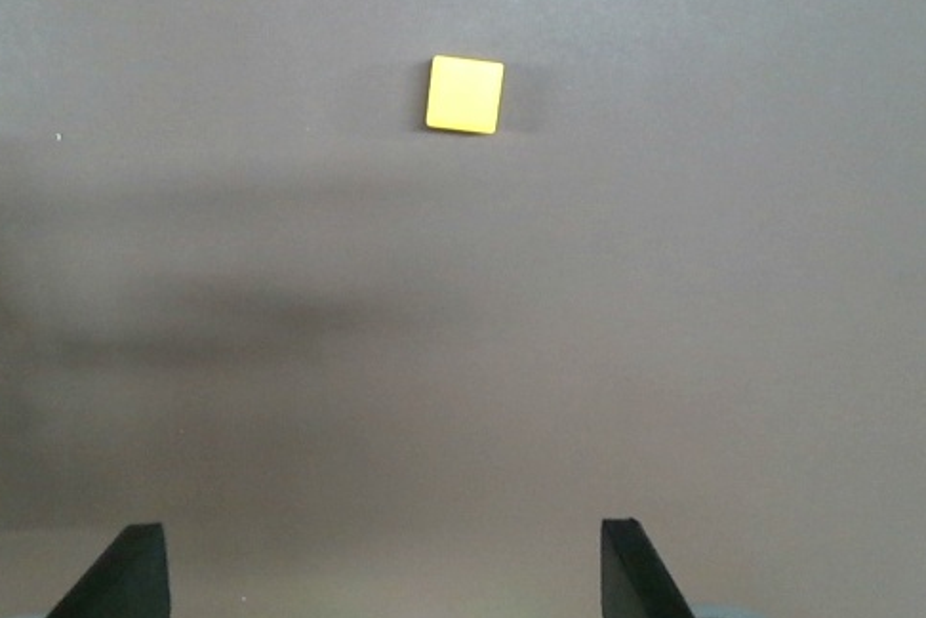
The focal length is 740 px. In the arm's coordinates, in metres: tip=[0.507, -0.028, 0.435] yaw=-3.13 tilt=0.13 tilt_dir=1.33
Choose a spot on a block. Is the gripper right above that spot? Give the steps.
Block: at (467, 92)
Going straight down, the gripper lands at: (432, 206)
Gap right in the image ≈ 0.026 m
Gap up in the image ≈ 0.089 m
Image right, in the arm's axes = (cos(yaw), sin(yaw)) = (cos(-3.13), sin(-3.13)) = (-1.000, -0.012)
Image up, in the arm's axes = (-sin(yaw), cos(yaw)) = (0.012, -1.000)
Move = gap right · image right + gap up · image up = 0.026 · (-1.000, -0.012) + 0.089 · (0.012, -1.000) = (-0.025, -0.089) m
New position = tip + move = (0.507, -0.028) + (-0.025, -0.089) = (0.482, -0.117) m
Length of the move = √((-0.025)² + (-0.089)²) = 0.092 m
Lined up (within 0.02 m)? 0.092 ≥ 0.02, so no
